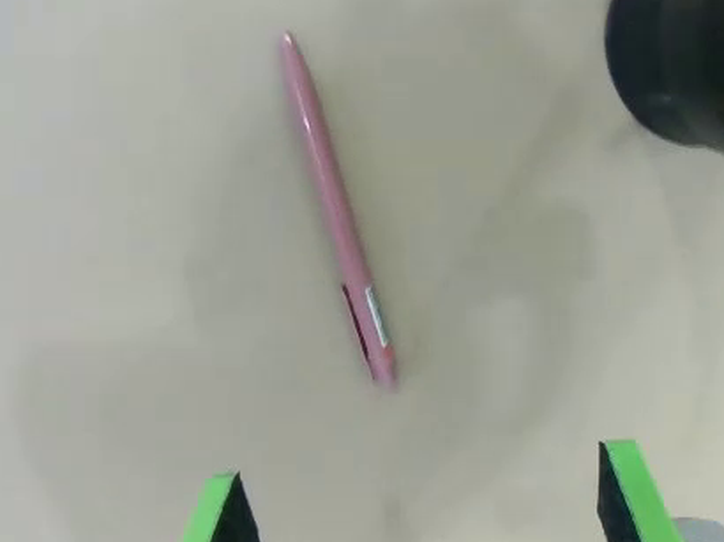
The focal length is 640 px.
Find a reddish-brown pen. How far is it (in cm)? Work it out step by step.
Position in the image: (334, 210)
Edges: (285, 34), (387, 385)
Apparent size = sqrt((387 - 285)**2 + (385 - 34)**2) = 366 px
True size ~ 14.4 cm
Depth = focal length * true size / apparent size = 640 * 14.4 / 366 = 25.2 cm
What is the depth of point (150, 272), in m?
0.244
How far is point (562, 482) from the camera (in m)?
0.293
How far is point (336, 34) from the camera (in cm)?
21.9
